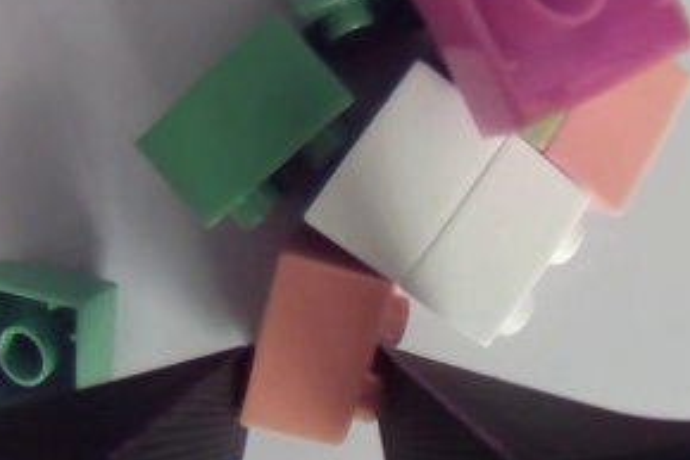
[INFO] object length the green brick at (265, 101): 1.2 in
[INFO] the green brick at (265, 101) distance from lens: 3.3 in
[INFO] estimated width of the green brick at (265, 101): 0.7 in
